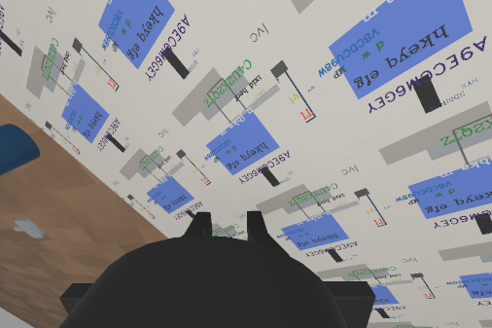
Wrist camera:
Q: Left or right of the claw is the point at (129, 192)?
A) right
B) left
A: B
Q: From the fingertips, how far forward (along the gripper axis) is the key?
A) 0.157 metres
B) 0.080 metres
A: B
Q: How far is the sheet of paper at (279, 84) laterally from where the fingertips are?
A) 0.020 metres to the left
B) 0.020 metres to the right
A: B
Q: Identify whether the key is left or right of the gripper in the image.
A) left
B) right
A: A
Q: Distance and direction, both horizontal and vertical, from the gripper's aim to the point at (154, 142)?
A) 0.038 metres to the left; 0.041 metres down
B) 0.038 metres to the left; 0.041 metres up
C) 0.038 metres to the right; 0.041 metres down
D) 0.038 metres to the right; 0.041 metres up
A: B
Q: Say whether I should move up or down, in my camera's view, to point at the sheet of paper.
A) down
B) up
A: B
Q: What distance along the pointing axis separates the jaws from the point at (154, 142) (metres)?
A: 0.008 metres
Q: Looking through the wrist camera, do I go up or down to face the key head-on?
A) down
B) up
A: A
